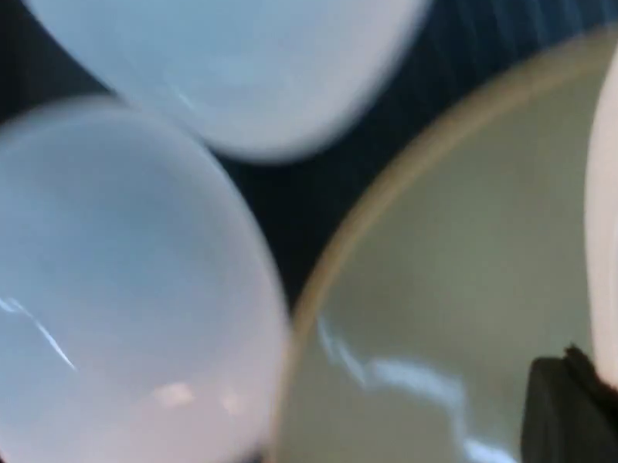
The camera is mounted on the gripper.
1. Which sits further from the lens, the surface at (567, 11) or the surface at (41, 31)?
surface at (41, 31)
2. What is the distance between the surface at (567, 11) and the surface at (170, 299), measured point to point? Give it in mm.
167
3. How far back from the lens is the surface at (122, 35)? Give it in mm.
243
4. Between the surface at (52, 442) and the surface at (141, 224), how far is it? Give it in mm.
95
5. What's the range from the camera to the surface at (92, 429)? Give it in mm.
273
6. What depth does the camera see the surface at (52, 442) at? Give it in mm.
273
7. Measure how far the surface at (122, 35) and the surface at (41, 31) are from each other. Give it in mm.
40
8. How far from the camera would you say the surface at (170, 299) is? Give it in mm.
259
